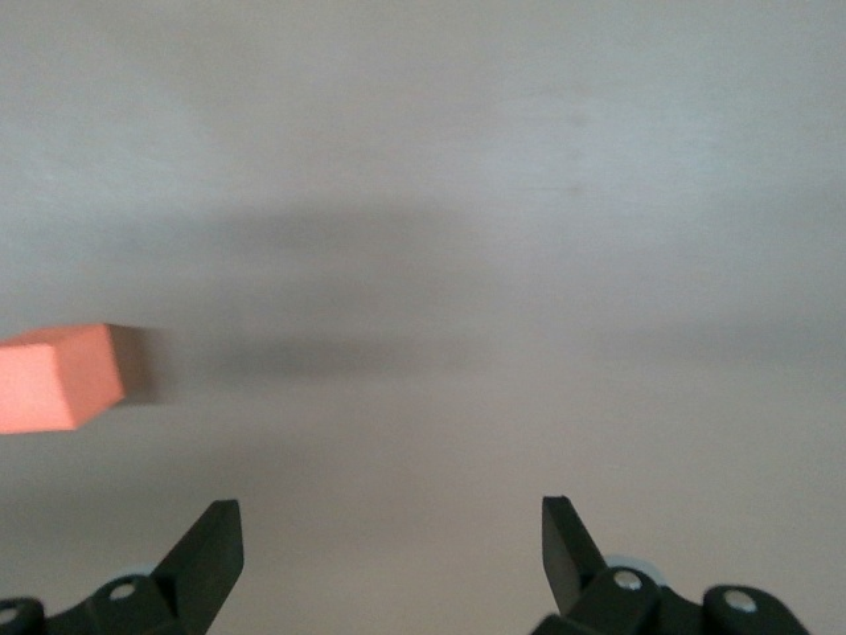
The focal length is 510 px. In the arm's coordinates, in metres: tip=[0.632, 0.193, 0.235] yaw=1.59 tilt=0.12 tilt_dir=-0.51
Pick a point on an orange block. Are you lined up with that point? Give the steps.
Orange block: pixel (60, 373)
Going straight down, the gripper lands at: (427, 330)
Error right in the picture ≈ -0.232 m
Error up in the picture ≈ -0.009 m
Picture right, in the arm's axes = (cos(yaw), sin(yaw)) = (cos(1.59), sin(1.59)) = (-0.019, 1.000)
Picture up, in the arm's axes = (-sin(yaw), cos(yaw)) = (-1.000, -0.019)
Move = error right × picture right + error up × picture up = -0.232 × (-0.019, 1.000) + (-0.009) × (-1.000, -0.019) = (0.013, -0.232) m
New position = tip + move = (0.632, 0.193) + (0.013, -0.232) = (0.645, -0.039) m
Length of the move = √(0.013² + (-0.232)²) = 0.232 m
Lined up (within 0.02 m)? 0.232 ≥ 0.02, so no
